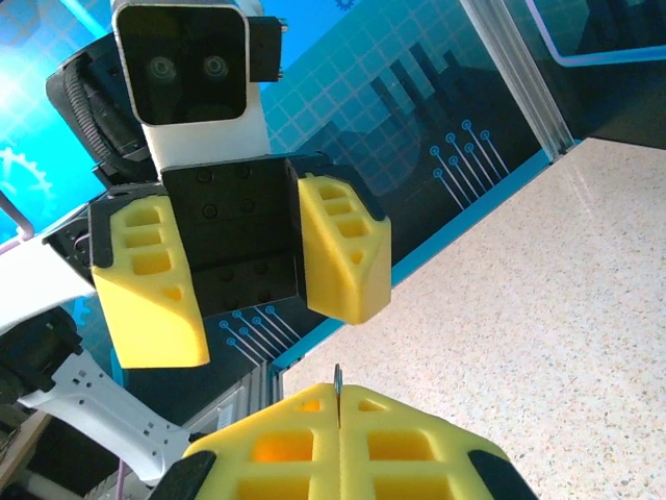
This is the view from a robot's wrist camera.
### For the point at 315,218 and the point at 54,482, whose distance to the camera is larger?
Comparing the point at 54,482 and the point at 315,218, the more distant object is the point at 54,482.

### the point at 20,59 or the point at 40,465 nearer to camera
The point at 20,59 and the point at 40,465 differ in depth, and the closer of them is the point at 20,59.

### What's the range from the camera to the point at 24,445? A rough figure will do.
The picture puts the point at 24,445 at a depth of 1745 millimetres.

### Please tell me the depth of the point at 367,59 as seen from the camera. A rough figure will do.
The point at 367,59 appears at a camera distance of 683 millimetres.

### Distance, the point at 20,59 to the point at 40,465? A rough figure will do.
The estimated distance from the point at 40,465 to the point at 20,59 is 1918 millimetres.

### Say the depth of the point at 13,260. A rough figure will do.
From the viewpoint of this photo, the point at 13,260 is 297 millimetres away.

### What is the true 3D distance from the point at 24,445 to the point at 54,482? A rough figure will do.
As the crow flies, the point at 24,445 to the point at 54,482 is 244 millimetres.

